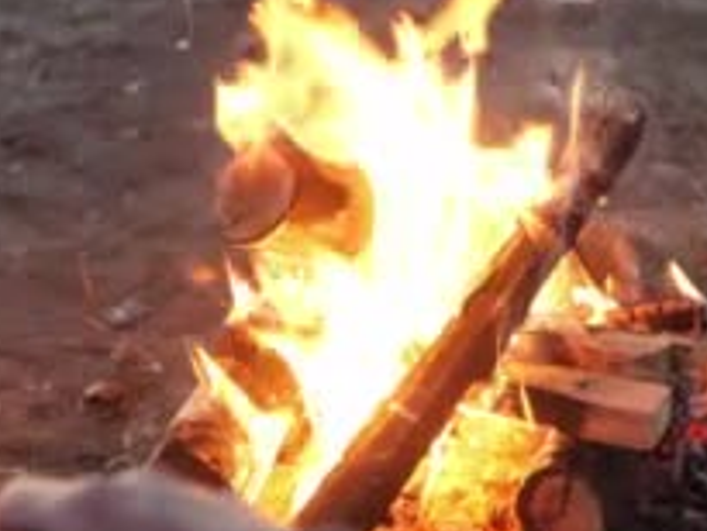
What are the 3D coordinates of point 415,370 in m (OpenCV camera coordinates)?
(0.11, 0.18, 4.45)

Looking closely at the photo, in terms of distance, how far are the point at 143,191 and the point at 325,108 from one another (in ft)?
4.60

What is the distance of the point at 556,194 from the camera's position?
4.65 meters

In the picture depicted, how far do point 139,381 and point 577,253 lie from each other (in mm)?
970

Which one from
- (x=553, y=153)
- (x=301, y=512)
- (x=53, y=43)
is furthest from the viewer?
(x=53, y=43)

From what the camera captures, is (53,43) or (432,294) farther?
(53,43)

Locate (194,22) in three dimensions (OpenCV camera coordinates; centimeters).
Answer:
(-47, -72, 756)

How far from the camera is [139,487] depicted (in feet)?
7.45

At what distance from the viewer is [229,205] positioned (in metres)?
4.63

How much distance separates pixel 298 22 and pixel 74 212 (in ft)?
3.71

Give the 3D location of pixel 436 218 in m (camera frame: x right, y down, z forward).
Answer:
(0.16, -0.09, 4.85)

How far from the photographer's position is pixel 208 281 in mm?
5866

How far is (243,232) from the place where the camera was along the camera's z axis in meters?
4.66

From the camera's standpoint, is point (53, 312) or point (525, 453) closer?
point (525, 453)

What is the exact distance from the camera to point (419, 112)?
16.7ft

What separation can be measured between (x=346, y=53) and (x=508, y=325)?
949 mm

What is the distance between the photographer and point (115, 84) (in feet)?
23.4

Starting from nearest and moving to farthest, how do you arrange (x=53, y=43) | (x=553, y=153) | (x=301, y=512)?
(x=301, y=512) < (x=553, y=153) < (x=53, y=43)

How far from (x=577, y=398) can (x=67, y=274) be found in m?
1.78

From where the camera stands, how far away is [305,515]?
4.37 m

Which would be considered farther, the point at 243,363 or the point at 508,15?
the point at 508,15

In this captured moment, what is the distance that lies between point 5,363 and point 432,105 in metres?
1.12

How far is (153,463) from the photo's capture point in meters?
4.51
